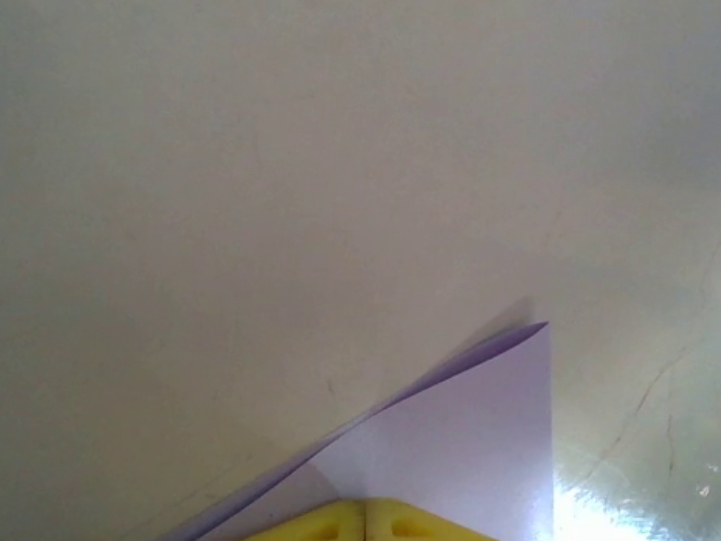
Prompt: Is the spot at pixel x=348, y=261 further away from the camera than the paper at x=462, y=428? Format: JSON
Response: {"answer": false}

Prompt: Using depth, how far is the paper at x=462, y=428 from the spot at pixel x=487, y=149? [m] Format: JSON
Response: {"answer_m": 0.047}

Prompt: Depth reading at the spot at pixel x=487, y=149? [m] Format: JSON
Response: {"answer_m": 0.092}

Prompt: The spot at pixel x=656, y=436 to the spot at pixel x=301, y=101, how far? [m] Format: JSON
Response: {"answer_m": 0.131}

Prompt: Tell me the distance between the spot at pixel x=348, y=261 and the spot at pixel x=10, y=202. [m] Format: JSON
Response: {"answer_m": 0.040}

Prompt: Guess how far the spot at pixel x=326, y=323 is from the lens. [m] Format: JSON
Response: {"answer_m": 0.081}

